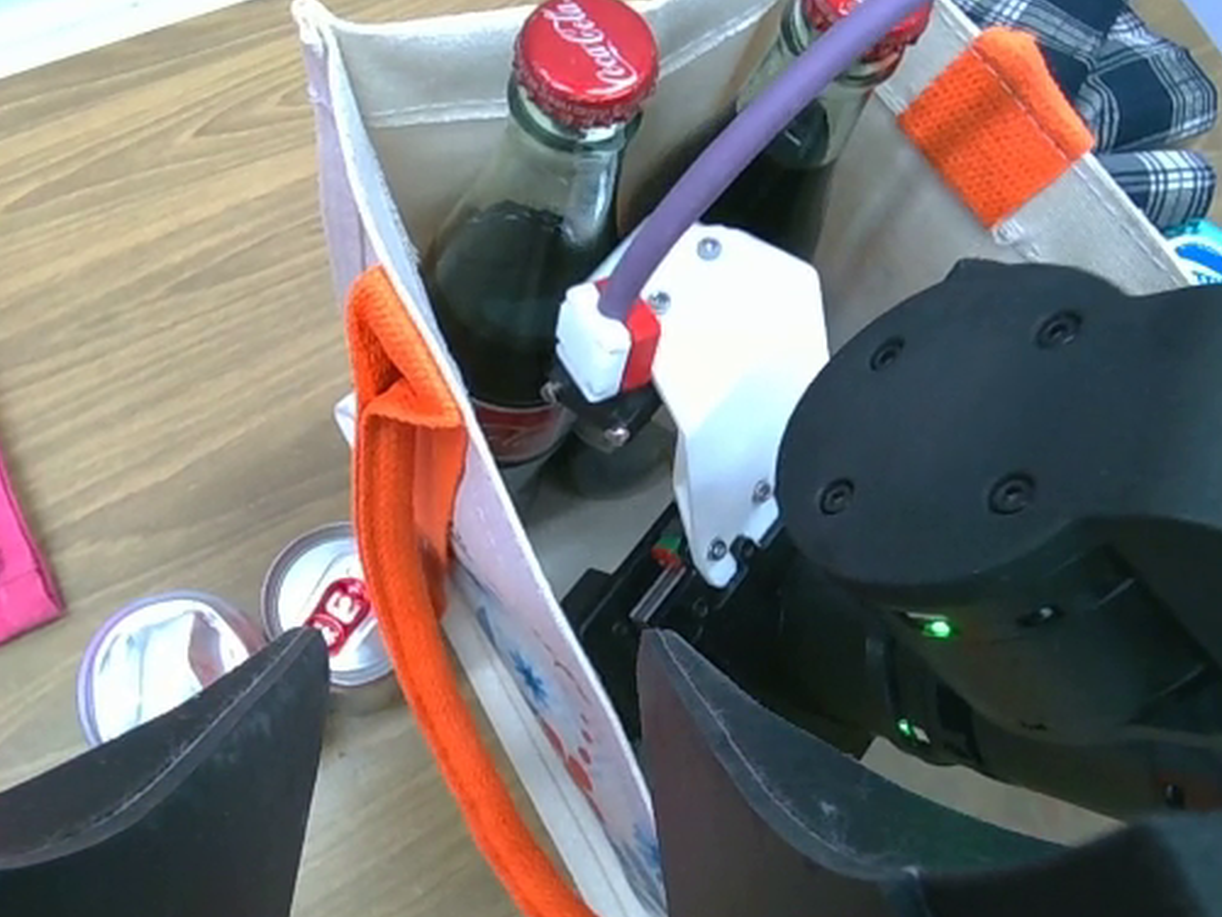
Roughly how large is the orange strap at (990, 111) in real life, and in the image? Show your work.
True size ≈ 3.8 cm
Endpoints: (951, 63), (1049, 184)
Size in pixels = √((1049 - 951)² + (184 - 63)²) = 156 px
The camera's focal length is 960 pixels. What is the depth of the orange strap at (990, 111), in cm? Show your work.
Depth = focal length · true size / size in pixels = 960 · 3.8 / 156 = 23.4 cm
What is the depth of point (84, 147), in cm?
46.7
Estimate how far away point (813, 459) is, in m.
0.154
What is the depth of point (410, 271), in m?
0.208
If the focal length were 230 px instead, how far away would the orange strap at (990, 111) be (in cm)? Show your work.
Depth = focal length · true size / size in pixels = 230 · 3.8 / 156 = 5.6 cm
